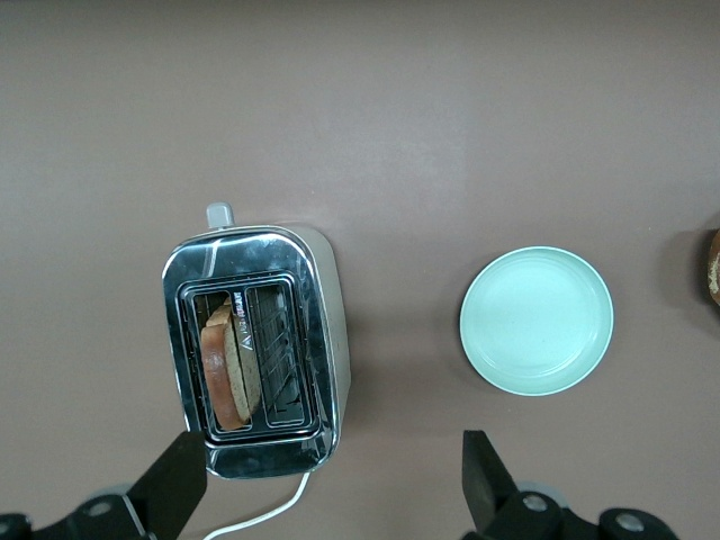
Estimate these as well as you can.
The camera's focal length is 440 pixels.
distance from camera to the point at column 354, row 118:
56.5 centimeters.
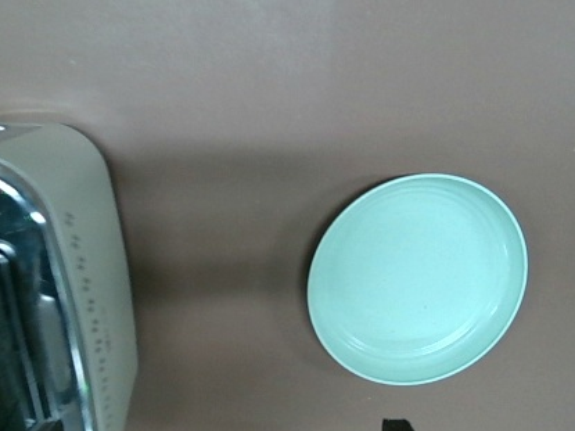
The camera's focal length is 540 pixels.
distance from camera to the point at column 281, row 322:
48.9 centimeters.
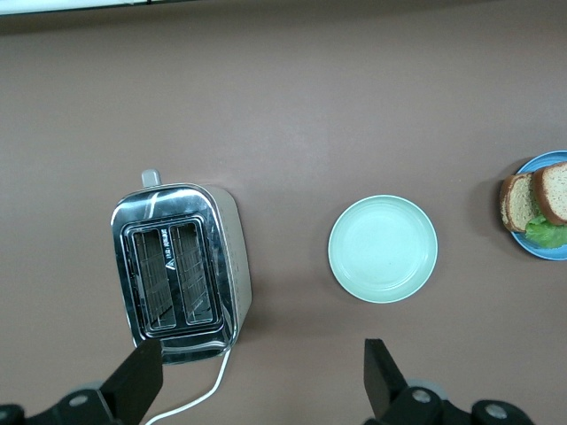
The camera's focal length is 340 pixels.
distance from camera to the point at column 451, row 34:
61.9 centimeters.
